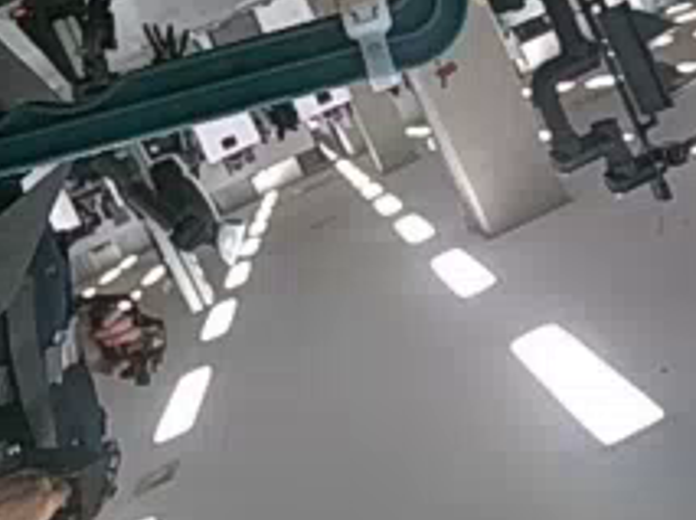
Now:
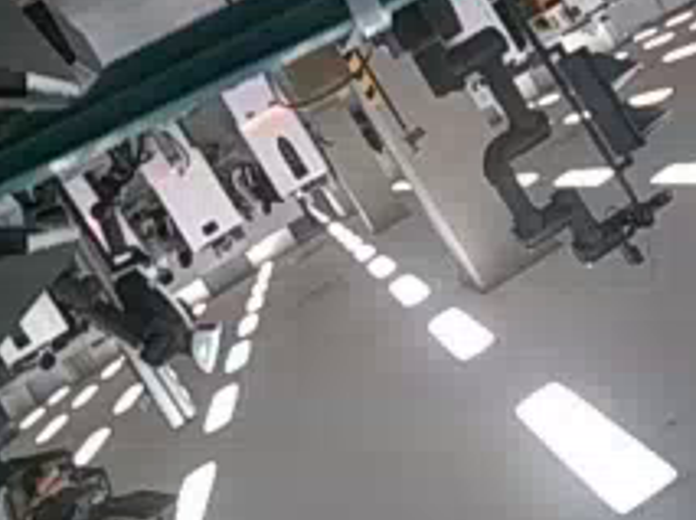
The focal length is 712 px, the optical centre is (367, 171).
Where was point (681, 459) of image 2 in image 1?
[669, 402]
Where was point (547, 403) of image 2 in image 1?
[542, 342]
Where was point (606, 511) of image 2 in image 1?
[591, 442]
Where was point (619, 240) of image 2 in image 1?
[652, 174]
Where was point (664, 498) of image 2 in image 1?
[650, 435]
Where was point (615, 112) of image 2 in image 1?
[648, 72]
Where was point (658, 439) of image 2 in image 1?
[649, 383]
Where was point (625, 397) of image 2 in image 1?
[620, 344]
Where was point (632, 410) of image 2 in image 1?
[625, 356]
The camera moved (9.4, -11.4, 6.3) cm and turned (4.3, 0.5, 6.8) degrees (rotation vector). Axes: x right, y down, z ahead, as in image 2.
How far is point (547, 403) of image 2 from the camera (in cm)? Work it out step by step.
Match in image 1: (542, 342)
Lens distortion: small
Corrected for the turn = (542, 342) rotated by (-4.3, -0.5, -6.8) degrees = (561, 377)
Disparity in y = 377 - 403 = -26 px
Pixels from centre = 377 - 171 = 206 px
Depth = (focal length * move down - pixels from centre * move ahead) / disparity = (712 * (-11.4) - 206 * 6.3) / (-26) = (-8116.8 - 1297.8) / (-26) = -9414.6 / (-26) = 362.1 cm
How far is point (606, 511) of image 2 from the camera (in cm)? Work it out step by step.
Match in image 1: (591, 442)
Lens distortion: small
Corrected for the turn = (591, 442) rotated by (-4.3, -0.5, -6.8) degrees = (626, 475)
Disparity in y = 475 - 511 = -36 px
Pixels from centre = 475 - 171 = 304 px
Depth = (focal length * move down - pixels from centre * move ahead) / disparity = (712 * (-11.4) - 304 * 6.3) / (-36) = (-8116.8 - 1915.2) / (-36) = -10032 / (-36) = 278.7 cm
